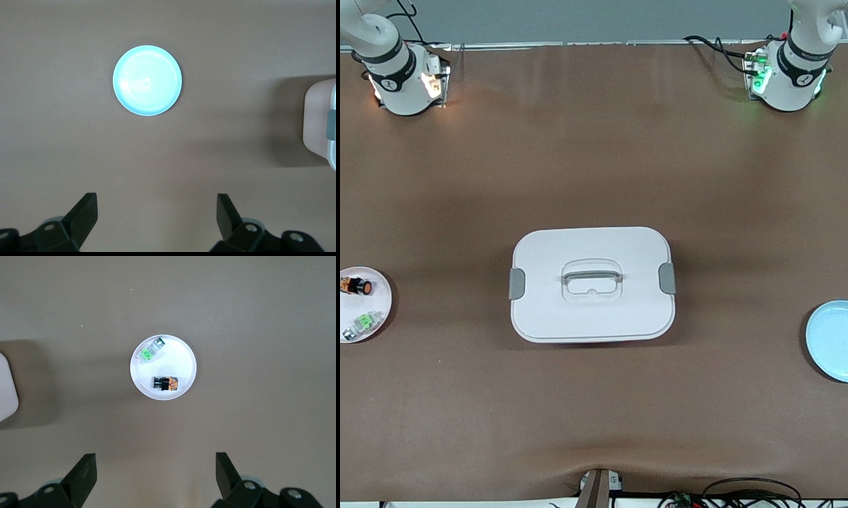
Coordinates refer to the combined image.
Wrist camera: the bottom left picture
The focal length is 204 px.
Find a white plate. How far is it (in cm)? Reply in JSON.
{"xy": [183, 355], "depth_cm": 57.4}
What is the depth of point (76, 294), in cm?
54.0
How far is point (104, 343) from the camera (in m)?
0.569
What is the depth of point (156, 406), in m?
0.611
